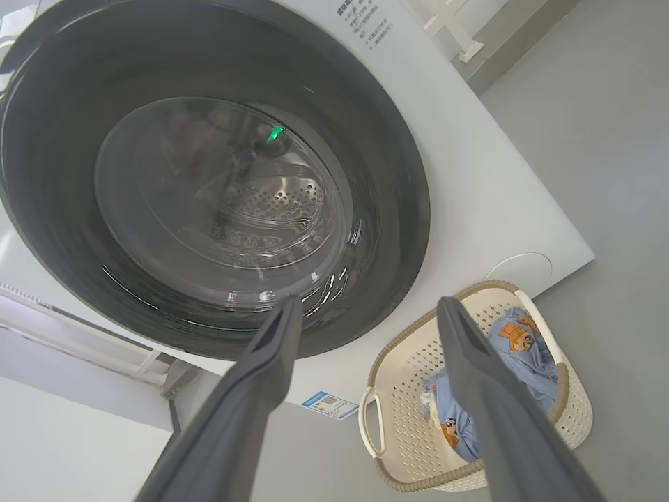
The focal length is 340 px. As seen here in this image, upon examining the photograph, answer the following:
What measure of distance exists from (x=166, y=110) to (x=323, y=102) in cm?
16.6

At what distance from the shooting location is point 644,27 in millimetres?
712

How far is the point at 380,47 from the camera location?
34.5 centimetres

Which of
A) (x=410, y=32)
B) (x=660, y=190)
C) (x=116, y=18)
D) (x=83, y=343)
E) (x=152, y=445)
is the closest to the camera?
(x=116, y=18)

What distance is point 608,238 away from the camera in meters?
0.526

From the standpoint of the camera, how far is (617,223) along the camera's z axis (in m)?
0.527

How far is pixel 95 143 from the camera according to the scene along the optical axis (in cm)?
38.1

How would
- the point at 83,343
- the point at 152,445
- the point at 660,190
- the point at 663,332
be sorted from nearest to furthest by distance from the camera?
1. the point at 663,332
2. the point at 660,190
3. the point at 152,445
4. the point at 83,343

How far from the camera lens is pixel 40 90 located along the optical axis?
0.321 metres

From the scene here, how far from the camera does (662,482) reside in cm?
31.8

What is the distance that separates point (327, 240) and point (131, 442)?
1.576 m

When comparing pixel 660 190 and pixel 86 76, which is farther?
pixel 660 190

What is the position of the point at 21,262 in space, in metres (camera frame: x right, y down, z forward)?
(-0.427, 0.016, 0.486)

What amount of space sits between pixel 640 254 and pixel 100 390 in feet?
6.627

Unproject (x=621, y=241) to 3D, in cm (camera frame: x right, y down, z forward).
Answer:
(45.4, -1.6, 50.6)

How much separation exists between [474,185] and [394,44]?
0.606 feet

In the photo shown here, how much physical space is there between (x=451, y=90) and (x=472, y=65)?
36.63 inches

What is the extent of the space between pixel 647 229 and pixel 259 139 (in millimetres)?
578

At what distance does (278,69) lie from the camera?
1.037ft

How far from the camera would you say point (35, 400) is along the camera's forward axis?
1.382 meters

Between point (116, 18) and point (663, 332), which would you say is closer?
point (116, 18)

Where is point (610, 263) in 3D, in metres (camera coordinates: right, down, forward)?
(0.433, 0.018, 0.502)
